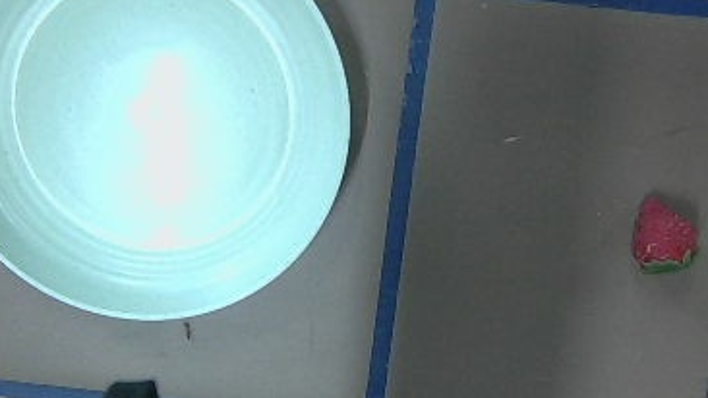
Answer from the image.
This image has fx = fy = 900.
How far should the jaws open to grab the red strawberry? 2.8 cm
